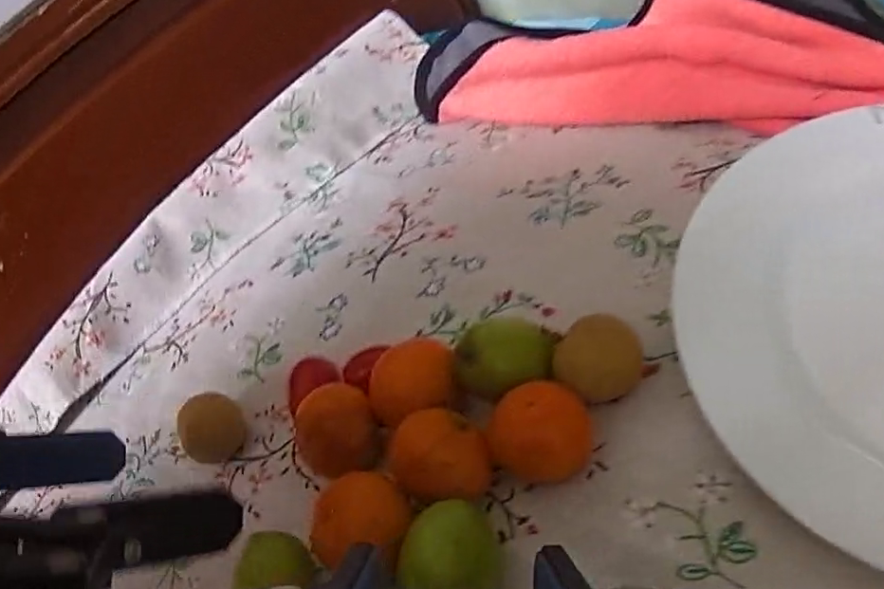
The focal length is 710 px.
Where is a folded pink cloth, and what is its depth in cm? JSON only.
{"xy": [698, 62], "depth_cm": 28.6}
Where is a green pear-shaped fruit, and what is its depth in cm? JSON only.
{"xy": [451, 560], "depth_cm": 17.8}
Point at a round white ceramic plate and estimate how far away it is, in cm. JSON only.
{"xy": [840, 441], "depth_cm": 17.1}
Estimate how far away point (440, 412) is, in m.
0.21
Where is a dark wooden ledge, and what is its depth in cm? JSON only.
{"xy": [176, 71], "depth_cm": 36.0}
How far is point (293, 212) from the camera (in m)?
0.38
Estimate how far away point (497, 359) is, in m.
0.21
